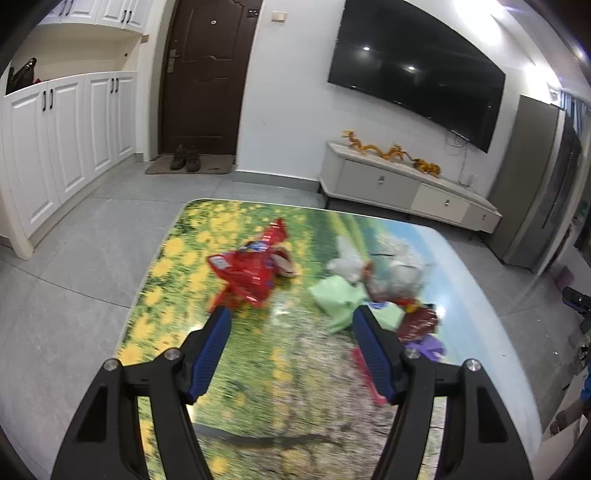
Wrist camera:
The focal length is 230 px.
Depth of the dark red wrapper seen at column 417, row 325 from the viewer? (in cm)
18.8
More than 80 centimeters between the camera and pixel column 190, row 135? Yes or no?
Yes.
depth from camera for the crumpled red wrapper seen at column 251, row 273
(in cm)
20.4
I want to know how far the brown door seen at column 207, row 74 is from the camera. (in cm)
150.5
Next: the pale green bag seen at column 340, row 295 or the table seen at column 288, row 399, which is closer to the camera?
table
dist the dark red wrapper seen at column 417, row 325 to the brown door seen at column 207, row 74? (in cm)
230.5
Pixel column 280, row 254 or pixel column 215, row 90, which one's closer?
pixel column 280, row 254
